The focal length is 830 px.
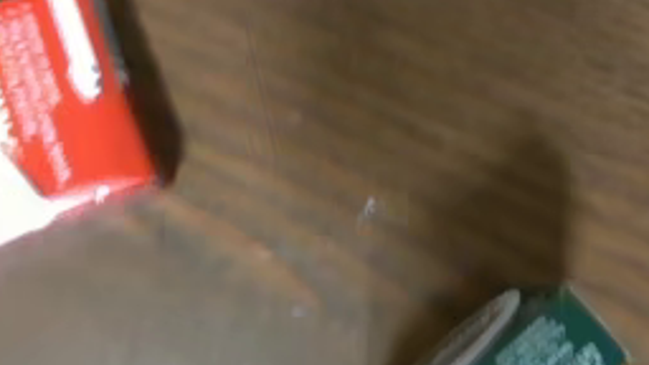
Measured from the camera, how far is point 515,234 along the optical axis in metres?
0.27

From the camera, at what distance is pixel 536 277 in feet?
0.89

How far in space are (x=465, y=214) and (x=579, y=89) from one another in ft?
0.18

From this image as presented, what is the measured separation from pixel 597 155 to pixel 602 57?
0.109ft

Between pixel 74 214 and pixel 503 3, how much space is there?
6.14 inches

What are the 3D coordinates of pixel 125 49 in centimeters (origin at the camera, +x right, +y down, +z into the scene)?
(-6.8, -4.5, 27.4)

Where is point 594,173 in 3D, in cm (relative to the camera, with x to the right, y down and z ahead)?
(8.6, -0.3, 27.4)

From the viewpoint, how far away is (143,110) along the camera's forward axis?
0.892 ft

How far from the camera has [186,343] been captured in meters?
0.26

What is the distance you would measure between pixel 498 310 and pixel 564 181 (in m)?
0.06

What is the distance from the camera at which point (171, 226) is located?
26.8 centimetres

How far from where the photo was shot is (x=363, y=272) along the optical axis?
26.8cm

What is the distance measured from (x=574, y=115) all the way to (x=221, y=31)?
11.9 cm

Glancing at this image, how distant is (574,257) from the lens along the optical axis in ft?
0.89

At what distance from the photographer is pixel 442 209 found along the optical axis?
271mm

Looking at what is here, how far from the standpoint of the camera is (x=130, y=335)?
0.26 meters

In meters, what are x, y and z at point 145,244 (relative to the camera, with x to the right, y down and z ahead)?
(-0.059, 0.020, 0.267)

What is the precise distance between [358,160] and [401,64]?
3.6cm
